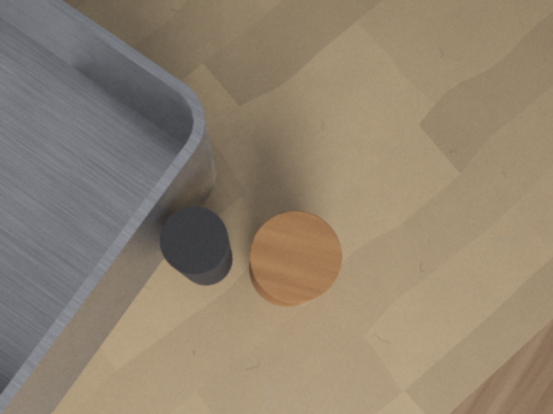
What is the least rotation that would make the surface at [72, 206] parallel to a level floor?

Approx. 0°

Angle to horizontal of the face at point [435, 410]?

Approx. 0°

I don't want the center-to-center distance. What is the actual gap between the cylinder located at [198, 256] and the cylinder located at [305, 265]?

Approx. 0.3 inches

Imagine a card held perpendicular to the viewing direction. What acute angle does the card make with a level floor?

Approx. 9°

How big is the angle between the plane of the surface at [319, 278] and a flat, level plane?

Approx. 0°

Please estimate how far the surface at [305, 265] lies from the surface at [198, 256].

Approx. 1.8 inches

